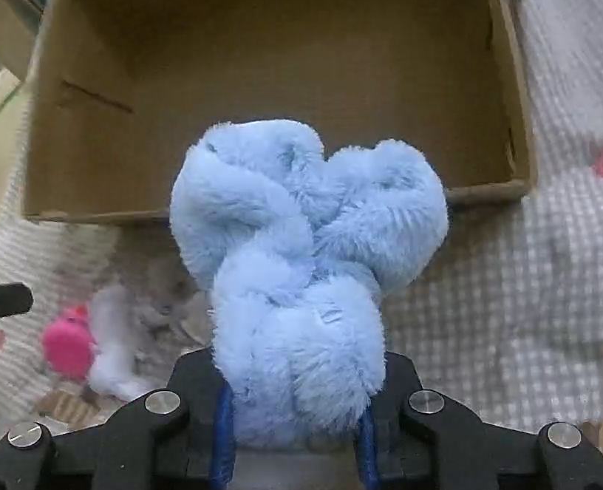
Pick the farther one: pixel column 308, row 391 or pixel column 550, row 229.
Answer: pixel column 550, row 229
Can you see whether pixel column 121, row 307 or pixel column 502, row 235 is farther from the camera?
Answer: pixel column 121, row 307
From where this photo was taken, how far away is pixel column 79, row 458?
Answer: approx. 0.069 meters
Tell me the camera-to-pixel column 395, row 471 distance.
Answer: approx. 0.069 meters
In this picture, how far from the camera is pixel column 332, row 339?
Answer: approx. 0.082 meters
